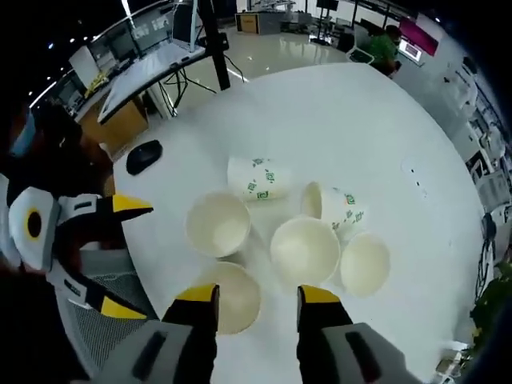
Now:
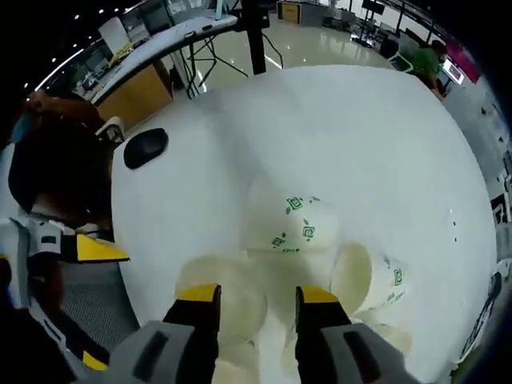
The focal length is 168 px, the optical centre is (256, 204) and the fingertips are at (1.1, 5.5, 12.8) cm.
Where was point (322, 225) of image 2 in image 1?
[278, 172]
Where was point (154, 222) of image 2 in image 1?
[159, 209]
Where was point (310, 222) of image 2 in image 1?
[269, 170]
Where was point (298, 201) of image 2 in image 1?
[260, 160]
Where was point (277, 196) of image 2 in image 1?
[246, 158]
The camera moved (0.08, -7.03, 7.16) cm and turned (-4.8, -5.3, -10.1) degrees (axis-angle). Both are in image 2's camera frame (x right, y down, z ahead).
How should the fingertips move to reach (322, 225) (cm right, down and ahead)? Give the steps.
In image 1: (278, 172)
Lens distortion: small
With the camera's turn undone = (278, 172) rotated by (4.8, 5.3, 10.1) degrees = (301, 162)
Parallax in y = 162 - 225 = -63 px
Pixels from centre = 162 - 204 = -42 px
Depth = (focal length * move down - pixels from centre * move ahead) / parallax = (168 * (-7.03) - (-42) * 7.16) / (-63) = (-1181.04 - (-300.72)) / (-63) = -880.32 / (-63) = 14.0 cm
Right of the camera ≈ 5.8 cm
Down from the camera ≈ 1.9 cm
Offset = (right, down, depth) - fingertips = (5.8, 1.9, 14.0) - (1.1, 5.5, 12.8) = (4.7, -3.6, 1.2) cm
If I closed now, would that point be between the fingertips? no
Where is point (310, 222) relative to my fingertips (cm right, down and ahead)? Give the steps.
In image 1: (269, 170)
Lens distortion: small
With the camera's turn undone = (269, 170) rotated by (4.8, 5.3, 10.1) degrees = (292, 159)
Parallax in y = 159 - 222 = -63 px
Pixels from centre = 159 - 204 = -45 px
Depth = (focal length * move down - pixels from centre * move ahead) / parallax = (168 * (-7.03) - (-45) * 7.16) / (-63) = (-1181.04 - (-322.2)) / (-63) = -858.84 / (-63) = 13.6 cm
Right of the camera ≈ 4.5 cm
Down from the camera ≈ 1.6 cm
Offset = (right, down, depth) - fingertips = (4.5, 1.6, 13.6) - (1.1, 5.5, 12.8) = (3.4, -3.9, 0.8) cm
If I closed now, would that point be between the fingertips? no
